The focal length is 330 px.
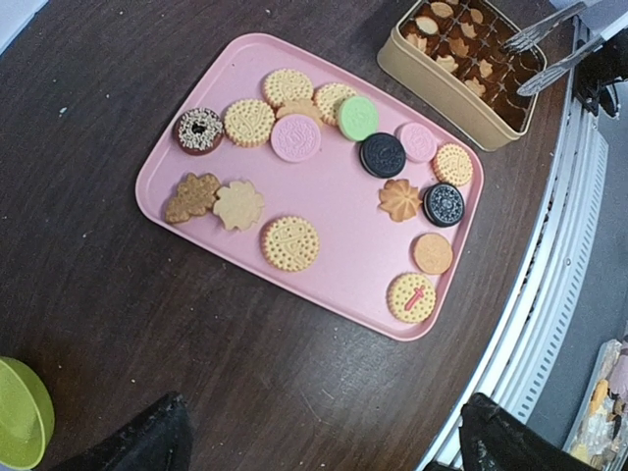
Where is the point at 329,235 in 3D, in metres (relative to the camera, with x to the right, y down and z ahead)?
(0.006, -0.009, 0.299)

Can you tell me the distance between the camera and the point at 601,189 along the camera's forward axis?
0.404 metres

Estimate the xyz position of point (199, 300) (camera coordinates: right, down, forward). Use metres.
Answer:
(-0.107, 0.048, 0.272)

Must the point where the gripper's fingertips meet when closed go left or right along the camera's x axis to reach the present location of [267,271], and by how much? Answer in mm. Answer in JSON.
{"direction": "left", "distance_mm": 49}

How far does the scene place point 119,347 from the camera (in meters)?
0.251

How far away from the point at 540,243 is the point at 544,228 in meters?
0.024

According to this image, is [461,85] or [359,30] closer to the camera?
[461,85]

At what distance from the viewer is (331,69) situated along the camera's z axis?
0.307 metres

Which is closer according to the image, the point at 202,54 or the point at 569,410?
the point at 202,54

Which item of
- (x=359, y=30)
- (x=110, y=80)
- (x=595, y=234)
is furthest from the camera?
(x=595, y=234)

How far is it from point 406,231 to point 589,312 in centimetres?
33.5

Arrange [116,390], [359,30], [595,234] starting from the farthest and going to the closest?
[595,234] → [359,30] → [116,390]

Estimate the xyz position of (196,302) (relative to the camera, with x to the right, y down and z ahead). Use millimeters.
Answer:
(-110, 49, 271)

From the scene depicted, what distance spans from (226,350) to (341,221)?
0.157 m

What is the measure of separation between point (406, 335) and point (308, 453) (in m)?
0.151

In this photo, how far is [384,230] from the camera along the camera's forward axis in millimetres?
311

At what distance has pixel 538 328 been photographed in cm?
34.5

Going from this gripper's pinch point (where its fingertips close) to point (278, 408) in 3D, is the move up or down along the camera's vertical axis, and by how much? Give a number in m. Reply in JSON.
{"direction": "down", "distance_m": 0.096}

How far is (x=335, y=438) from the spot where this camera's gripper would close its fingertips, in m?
0.234

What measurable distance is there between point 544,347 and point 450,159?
0.880 ft

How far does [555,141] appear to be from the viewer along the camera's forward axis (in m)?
0.389

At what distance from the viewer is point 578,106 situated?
419 mm

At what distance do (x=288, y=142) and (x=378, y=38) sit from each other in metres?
0.188

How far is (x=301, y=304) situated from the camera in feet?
0.953

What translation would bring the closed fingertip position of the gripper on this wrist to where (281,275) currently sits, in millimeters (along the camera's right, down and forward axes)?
(-37, -27, 192)

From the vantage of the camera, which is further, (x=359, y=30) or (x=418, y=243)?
(x=359, y=30)

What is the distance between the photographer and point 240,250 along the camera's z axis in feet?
0.918
